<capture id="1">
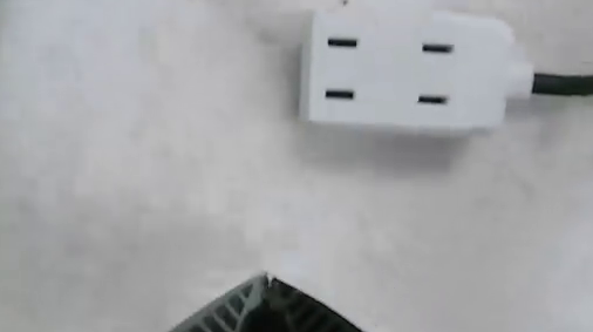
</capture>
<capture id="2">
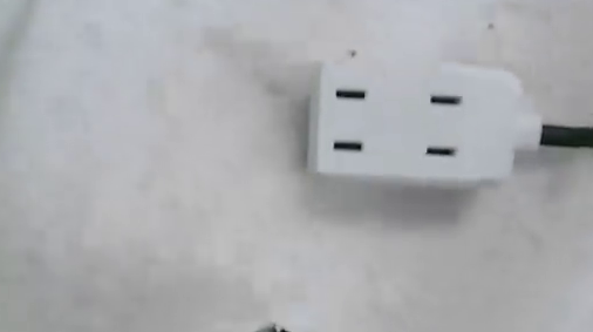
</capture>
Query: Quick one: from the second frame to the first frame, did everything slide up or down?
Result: up
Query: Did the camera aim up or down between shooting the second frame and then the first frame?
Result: down
